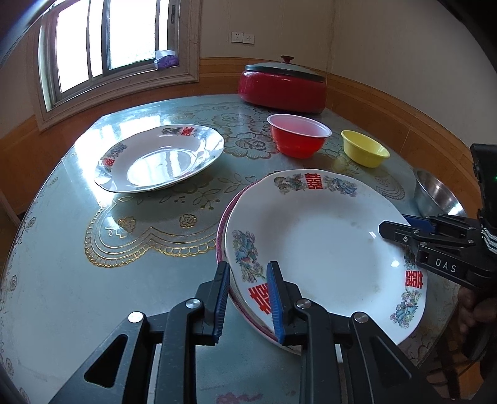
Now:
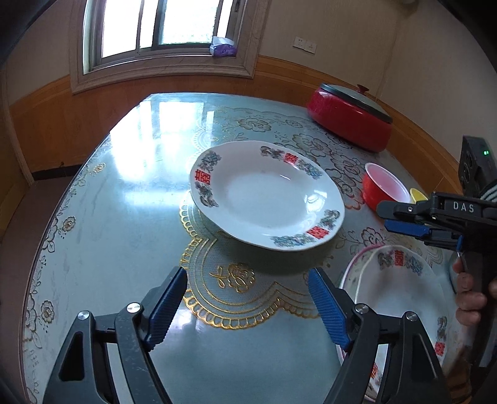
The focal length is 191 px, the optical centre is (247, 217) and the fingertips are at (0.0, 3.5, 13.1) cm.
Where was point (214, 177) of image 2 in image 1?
[118, 161]
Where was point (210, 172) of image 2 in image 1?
[115, 158]
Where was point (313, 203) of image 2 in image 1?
[200, 158]
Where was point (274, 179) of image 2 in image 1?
[171, 150]
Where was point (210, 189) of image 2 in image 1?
[110, 168]
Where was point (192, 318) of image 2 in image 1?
[87, 261]
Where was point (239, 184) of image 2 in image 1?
[140, 162]
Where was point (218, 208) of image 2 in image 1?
[112, 179]
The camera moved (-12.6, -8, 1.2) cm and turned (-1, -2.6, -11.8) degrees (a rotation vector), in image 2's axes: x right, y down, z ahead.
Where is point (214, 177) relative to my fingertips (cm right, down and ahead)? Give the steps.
Match in image 1: (118, 161)
Lens distortion: too large to triangulate
Depth ≈ 23.3 cm
Right of the camera = (x − centre x) × depth / focal length = (214 − 247) × 23.3 / 191 = -4.0 cm
Down from the camera = (y − centre y) × depth / focal length = (177 − 217) × 23.3 / 191 = -4.9 cm
Offset = (right, down, depth) − fingertips = (-4.0, -4.9, 23.3) − (0.0, 3.5, 13.1) = (-4.0, -8.4, 10.2) cm
Is that point where the fingertips would close? no
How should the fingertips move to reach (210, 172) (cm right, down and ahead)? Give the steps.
Match in image 1: (115, 158)
Lens distortion: too large to triangulate
Depth ≈ 23.2 cm
Right of the camera ≈ -4.6 cm
Down from the camera ≈ -5.6 cm
Offset = (right, down, depth) − fingertips = (-4.6, -5.6, 23.2) − (0.0, 3.5, 13.1) = (-4.6, -9.1, 10.1) cm
Is that point where the fingertips would close? no
